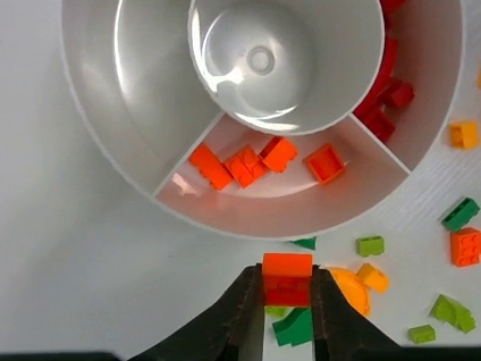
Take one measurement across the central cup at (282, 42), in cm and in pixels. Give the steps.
Actual size ≈ 6.1 cm
Edge pixels: (190, 42), (382, 42)
Size in pixels = 382 − 190 = 192 px
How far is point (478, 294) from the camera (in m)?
0.32
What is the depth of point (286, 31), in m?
0.22
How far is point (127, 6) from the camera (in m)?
0.21
